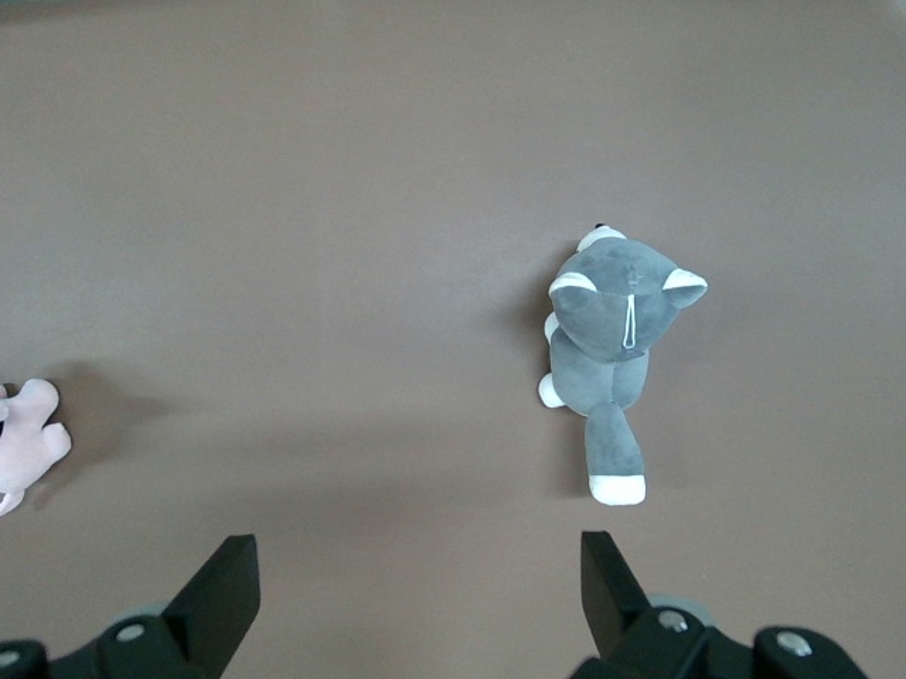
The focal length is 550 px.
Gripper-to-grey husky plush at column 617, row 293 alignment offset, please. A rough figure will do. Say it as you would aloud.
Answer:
right sixteen centimetres, up six centimetres
